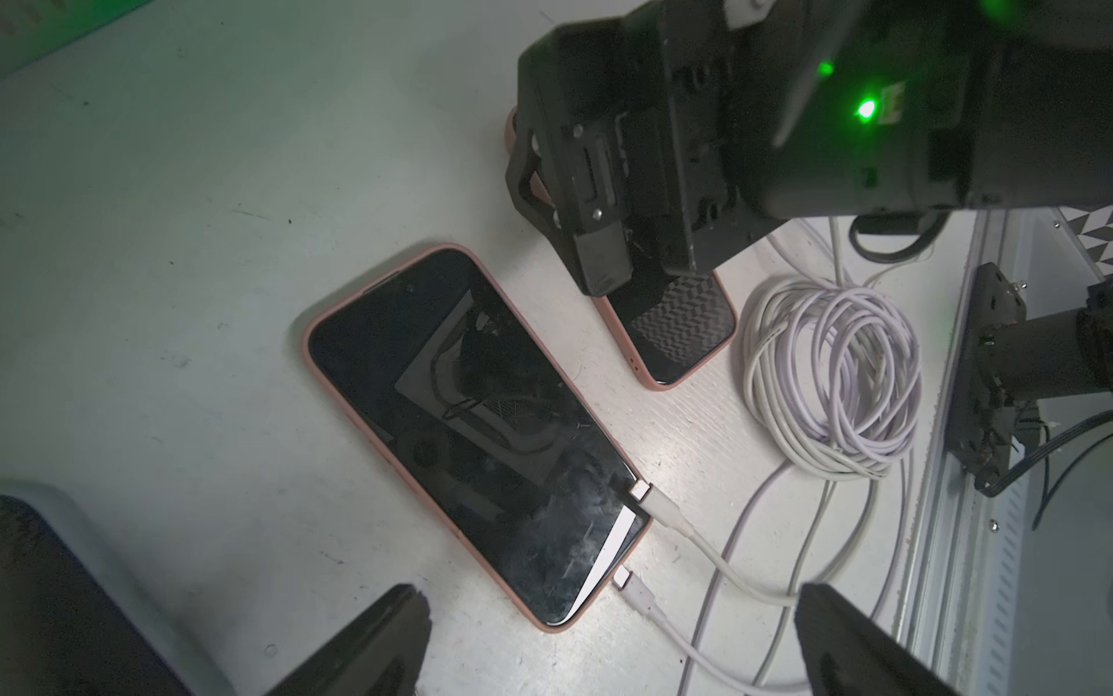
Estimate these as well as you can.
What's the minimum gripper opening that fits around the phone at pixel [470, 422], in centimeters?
The phone at pixel [470, 422]: about 7cm.

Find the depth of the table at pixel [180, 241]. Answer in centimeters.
I'd say 14cm.

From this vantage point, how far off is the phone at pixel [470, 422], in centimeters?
The phone at pixel [470, 422] sits about 16cm away.

